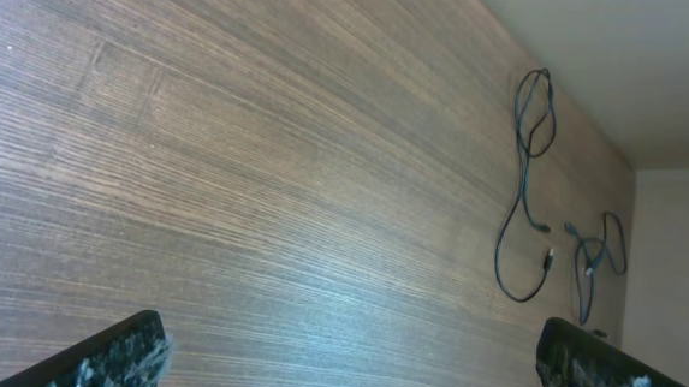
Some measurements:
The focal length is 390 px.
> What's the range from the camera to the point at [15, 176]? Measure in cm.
That's 22.4 cm.
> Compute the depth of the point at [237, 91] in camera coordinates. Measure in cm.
30.2 cm, roughly.
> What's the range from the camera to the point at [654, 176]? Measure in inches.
Somewhere near 31.2 in.
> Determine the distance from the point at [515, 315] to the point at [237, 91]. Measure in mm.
Best guess: 457 mm.
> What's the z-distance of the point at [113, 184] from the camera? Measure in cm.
25.2 cm.
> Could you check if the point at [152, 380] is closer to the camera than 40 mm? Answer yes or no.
no
